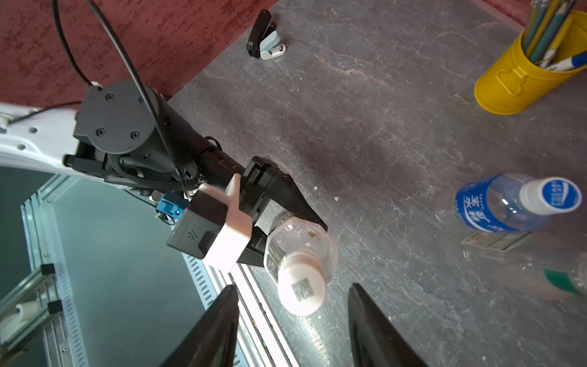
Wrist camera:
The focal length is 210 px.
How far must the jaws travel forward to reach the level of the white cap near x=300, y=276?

Roughly 2.4 cm.

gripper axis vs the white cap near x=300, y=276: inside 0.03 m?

Yes.

